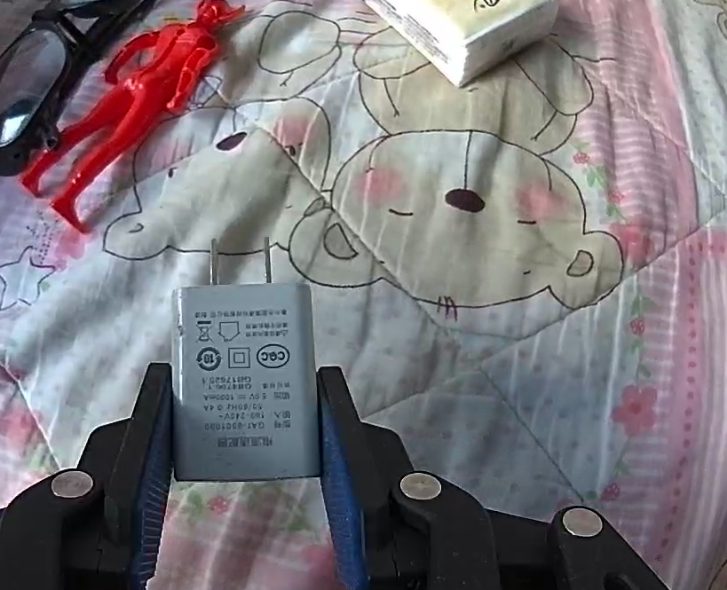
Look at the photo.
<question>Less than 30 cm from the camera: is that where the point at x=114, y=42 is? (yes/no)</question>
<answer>yes</answer>
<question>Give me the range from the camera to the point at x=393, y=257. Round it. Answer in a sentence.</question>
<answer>I'd say 18 cm.</answer>
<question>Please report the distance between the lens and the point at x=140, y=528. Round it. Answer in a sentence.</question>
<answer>I'd say 7 cm.</answer>
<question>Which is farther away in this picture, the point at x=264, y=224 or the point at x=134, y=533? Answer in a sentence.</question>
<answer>It would be the point at x=264, y=224.</answer>
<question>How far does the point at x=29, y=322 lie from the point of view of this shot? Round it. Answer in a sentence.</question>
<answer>That's 17 cm.</answer>
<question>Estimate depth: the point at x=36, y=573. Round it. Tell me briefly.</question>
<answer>Depth: 6 cm.</answer>
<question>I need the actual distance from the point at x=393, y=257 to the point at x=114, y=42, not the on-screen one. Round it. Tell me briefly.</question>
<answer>Estimated: 17 cm.</answer>
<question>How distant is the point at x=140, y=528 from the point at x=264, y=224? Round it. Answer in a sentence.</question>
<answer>It's about 12 cm.</answer>
